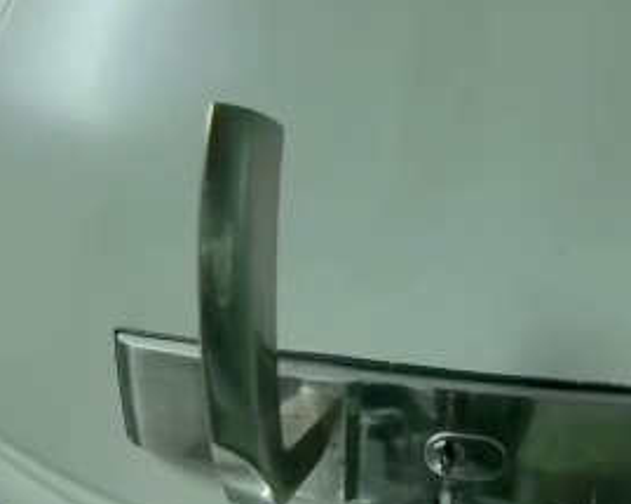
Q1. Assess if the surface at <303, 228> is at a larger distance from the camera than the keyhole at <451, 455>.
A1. yes

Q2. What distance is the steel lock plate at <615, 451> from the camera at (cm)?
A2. 9.8 centimetres

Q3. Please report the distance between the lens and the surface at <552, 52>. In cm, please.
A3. 12.7 centimetres

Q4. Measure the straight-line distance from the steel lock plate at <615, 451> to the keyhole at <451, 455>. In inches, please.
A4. 3.0 inches

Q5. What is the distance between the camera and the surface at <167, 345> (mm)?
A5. 192 millimetres

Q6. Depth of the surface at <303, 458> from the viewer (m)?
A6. 0.137 metres

